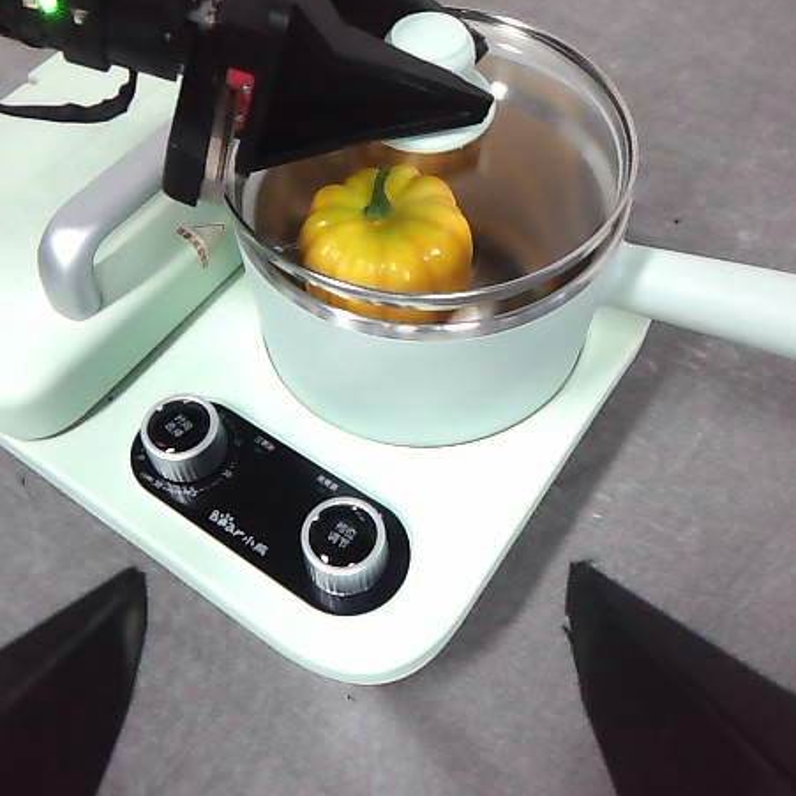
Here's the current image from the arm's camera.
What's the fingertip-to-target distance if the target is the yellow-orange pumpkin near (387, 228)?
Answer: roughly 9.7 in
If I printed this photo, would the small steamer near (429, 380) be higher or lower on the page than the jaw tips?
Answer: higher
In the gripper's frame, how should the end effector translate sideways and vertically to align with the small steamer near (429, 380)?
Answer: right 1.1 in and down 1.2 in
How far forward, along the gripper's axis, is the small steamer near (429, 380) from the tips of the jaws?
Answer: roughly 7.1 in
